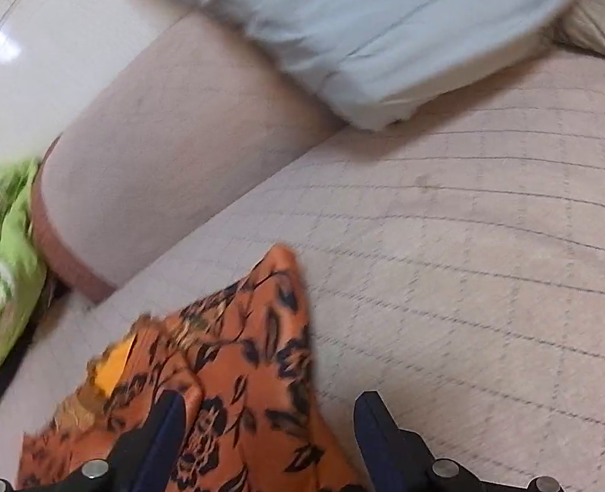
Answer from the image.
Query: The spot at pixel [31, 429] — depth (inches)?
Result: 13.7 inches.
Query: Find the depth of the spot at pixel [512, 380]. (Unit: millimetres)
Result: 130 millimetres.
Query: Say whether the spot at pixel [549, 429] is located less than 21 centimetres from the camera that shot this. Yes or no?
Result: Yes.
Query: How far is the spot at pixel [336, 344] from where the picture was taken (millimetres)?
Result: 193 millimetres.
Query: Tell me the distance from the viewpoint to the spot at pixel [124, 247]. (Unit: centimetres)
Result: 38.6 centimetres.
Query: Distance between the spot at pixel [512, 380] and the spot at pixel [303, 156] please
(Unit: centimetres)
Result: 26.0 centimetres.
